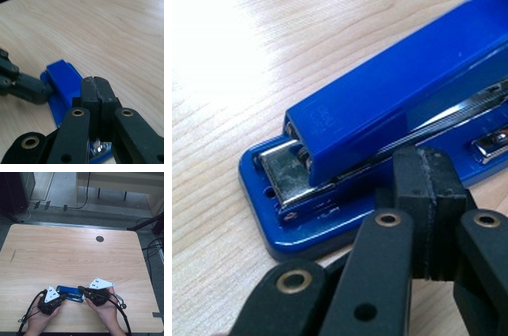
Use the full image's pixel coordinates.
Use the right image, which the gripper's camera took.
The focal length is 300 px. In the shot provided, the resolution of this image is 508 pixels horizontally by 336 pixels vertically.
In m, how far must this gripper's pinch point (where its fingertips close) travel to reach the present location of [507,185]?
0.05

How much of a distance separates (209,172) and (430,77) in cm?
9.5

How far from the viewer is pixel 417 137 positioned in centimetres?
10.4

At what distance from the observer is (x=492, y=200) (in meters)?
0.12

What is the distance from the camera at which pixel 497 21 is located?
0.09 m

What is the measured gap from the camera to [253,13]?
19.9 centimetres

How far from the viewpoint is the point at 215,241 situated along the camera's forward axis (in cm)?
11.5

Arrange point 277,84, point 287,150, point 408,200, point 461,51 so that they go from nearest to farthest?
point 408,200 < point 461,51 < point 287,150 < point 277,84

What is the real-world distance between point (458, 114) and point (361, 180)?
46 mm

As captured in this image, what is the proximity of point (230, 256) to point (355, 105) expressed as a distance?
6.8cm

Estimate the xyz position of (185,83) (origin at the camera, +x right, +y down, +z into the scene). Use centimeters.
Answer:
(-7.5, -4.2, 16.3)

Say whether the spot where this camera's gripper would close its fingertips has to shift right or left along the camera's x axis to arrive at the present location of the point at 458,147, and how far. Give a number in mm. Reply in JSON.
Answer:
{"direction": "right", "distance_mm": 21}

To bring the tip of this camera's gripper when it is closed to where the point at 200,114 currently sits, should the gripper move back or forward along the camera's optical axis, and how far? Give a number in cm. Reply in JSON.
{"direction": "forward", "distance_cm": 4.2}

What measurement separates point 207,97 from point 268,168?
0.07 metres

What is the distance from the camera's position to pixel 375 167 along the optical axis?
0.10m

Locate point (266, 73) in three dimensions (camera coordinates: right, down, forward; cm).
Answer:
(-3.7, -4.9, 16.6)

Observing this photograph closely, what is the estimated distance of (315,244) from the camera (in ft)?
0.34

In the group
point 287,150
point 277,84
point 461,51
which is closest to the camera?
point 461,51

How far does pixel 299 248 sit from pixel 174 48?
140 millimetres

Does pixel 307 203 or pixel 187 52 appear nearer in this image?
pixel 307 203

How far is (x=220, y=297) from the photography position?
0.342 ft

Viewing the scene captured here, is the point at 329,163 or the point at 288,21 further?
the point at 288,21

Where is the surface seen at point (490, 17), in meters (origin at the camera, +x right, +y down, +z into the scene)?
(0.050, -0.050, 0.094)

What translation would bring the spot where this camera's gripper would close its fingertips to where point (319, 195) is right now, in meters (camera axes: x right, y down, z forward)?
(-0.034, 0.007, -0.004)

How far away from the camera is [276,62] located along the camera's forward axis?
0.17 m

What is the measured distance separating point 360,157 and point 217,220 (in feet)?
0.20
